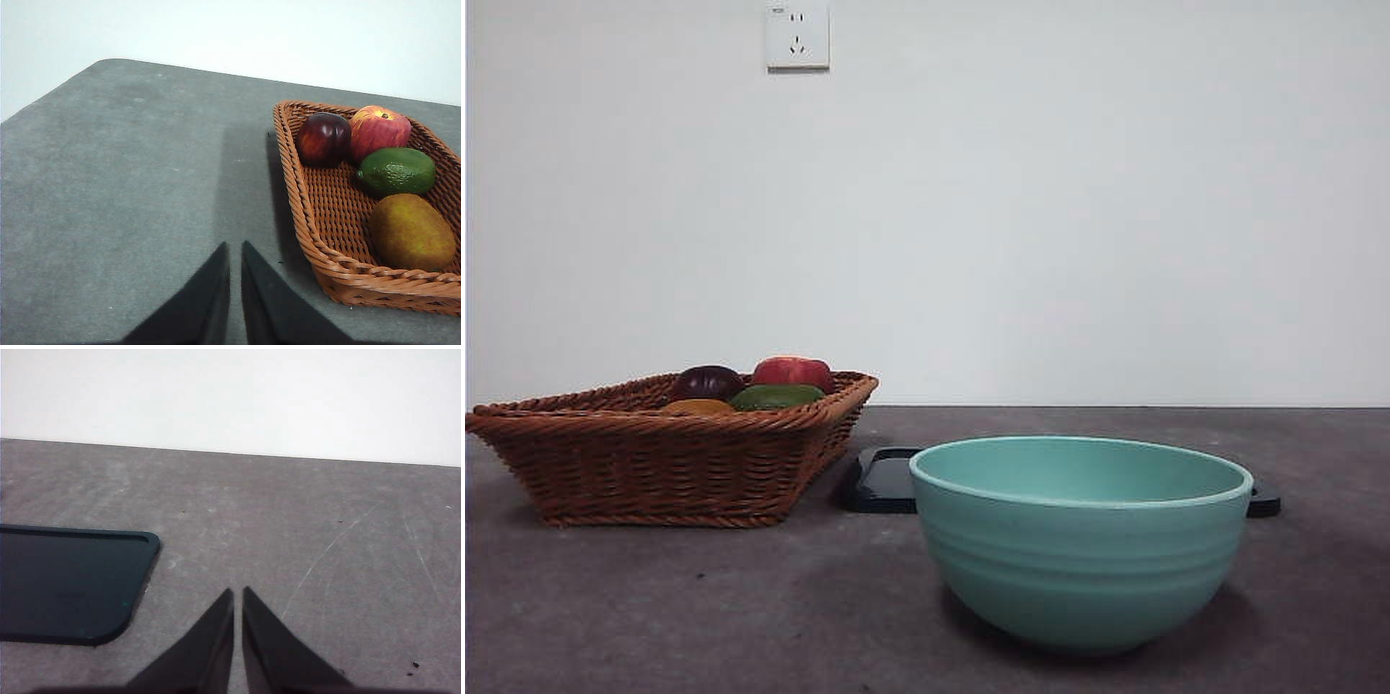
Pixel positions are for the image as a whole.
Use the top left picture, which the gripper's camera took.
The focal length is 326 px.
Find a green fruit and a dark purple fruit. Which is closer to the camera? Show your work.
Green fruit: at (397, 170), depth ≈ 32.8 cm
Dark purple fruit: at (324, 139), depth ≈ 36.5 cm
Comparison: 32.8 < 36.5
Closer to the camera: green fruit
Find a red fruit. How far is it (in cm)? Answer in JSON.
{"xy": [379, 129], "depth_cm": 36.6}
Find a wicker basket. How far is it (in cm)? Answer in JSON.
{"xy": [328, 248], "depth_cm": 20.4}
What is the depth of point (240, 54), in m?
0.679
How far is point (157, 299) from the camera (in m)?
0.227
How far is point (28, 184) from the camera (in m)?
0.310
